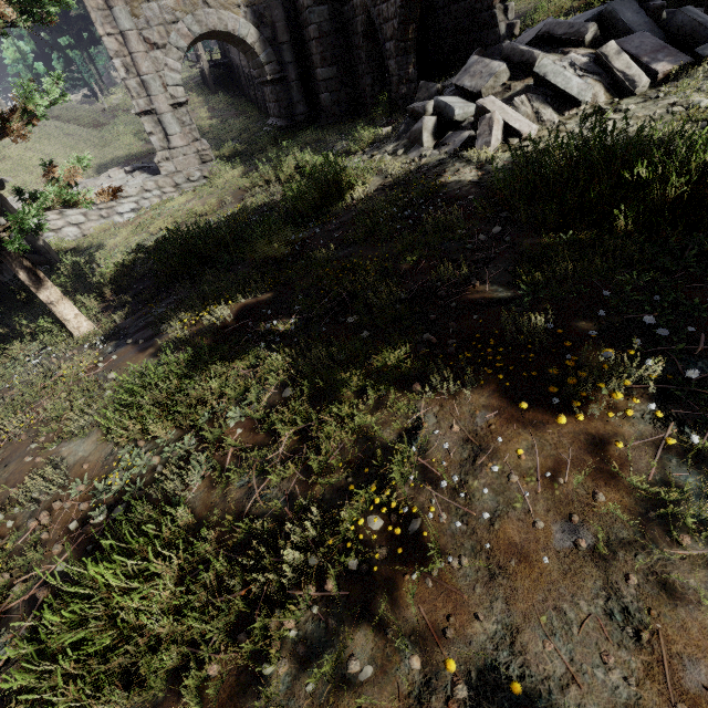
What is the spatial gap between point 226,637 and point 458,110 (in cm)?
858

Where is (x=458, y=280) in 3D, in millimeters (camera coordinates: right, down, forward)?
(1115, -785, 3777)

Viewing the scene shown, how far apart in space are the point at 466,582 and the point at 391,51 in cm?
1330

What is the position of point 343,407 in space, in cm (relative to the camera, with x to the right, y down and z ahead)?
(-9, 44, 289)

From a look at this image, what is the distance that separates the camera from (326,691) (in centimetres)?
166

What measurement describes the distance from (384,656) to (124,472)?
2.93 meters

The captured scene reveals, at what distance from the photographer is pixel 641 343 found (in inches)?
89.4

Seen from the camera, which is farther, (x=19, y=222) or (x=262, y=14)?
(x=262, y=14)

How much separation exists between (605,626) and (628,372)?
1467 millimetres

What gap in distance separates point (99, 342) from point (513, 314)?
6054 millimetres

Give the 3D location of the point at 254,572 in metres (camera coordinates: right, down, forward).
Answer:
(-0.61, 1.34, 2.17)

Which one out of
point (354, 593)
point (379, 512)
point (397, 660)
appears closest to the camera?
point (397, 660)

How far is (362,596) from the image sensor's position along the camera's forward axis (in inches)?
75.2

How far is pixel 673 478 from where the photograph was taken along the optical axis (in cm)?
177

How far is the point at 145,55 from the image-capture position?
13.3 m

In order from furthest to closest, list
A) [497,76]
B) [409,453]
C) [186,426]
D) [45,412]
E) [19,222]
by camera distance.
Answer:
[497,76], [19,222], [45,412], [186,426], [409,453]

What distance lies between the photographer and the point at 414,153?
770 cm

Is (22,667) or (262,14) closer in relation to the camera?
(22,667)

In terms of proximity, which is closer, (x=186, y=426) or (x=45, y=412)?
(x=186, y=426)

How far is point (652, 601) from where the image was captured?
5.04ft

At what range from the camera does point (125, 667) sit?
6.78 ft

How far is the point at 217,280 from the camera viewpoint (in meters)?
6.27

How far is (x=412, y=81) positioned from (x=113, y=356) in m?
10.8
